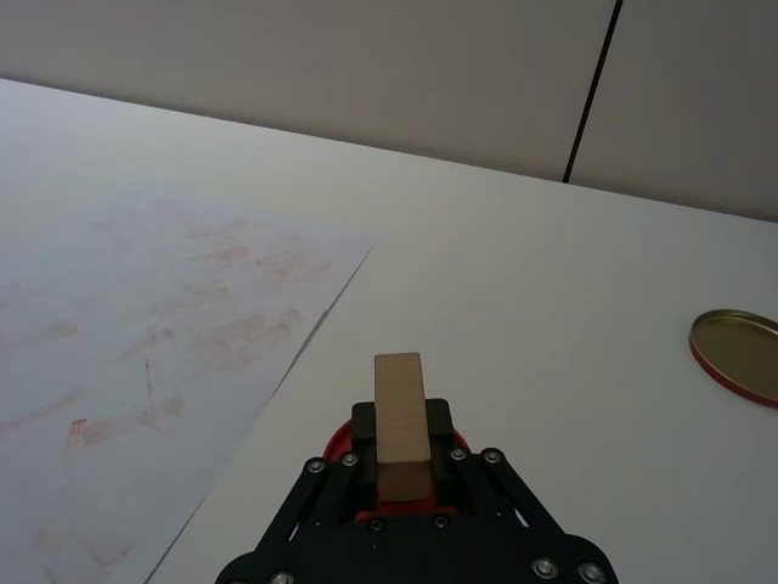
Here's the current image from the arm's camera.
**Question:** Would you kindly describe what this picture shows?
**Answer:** A black robotic gripper holds a wooden block over a white table, with a sheet of paper marked with faint reddish smudges on the left and a round, red-rimmed metal lid on the right.

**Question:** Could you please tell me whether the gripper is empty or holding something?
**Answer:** The gripper is holding a wooden block.

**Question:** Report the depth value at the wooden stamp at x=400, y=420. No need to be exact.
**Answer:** 0.17m

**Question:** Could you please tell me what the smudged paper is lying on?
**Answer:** On the white table.

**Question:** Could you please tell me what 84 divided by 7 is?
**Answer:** 84 divided by 7 is 12.

